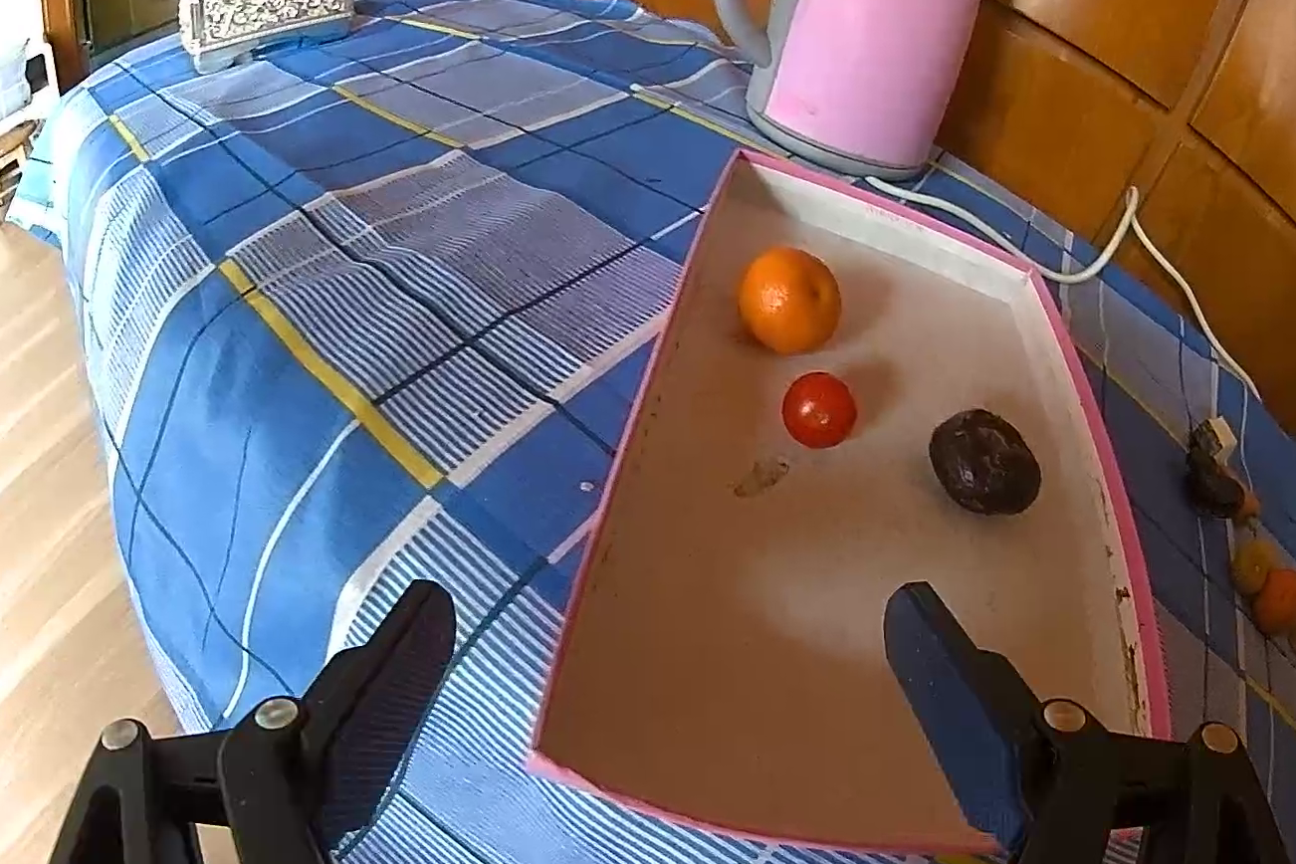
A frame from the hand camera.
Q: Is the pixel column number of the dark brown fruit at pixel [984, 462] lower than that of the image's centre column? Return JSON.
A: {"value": "no"}
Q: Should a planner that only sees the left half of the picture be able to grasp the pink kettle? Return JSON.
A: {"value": "no"}
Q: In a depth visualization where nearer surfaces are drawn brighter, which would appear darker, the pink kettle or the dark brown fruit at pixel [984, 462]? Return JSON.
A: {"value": "the pink kettle"}
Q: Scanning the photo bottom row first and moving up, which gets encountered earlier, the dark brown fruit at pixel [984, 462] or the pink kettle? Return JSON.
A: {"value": "the dark brown fruit"}
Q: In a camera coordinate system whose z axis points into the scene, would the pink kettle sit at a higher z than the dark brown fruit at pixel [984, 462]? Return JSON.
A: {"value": "yes"}
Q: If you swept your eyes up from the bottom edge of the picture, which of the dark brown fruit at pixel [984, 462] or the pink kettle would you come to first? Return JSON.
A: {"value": "the dark brown fruit"}
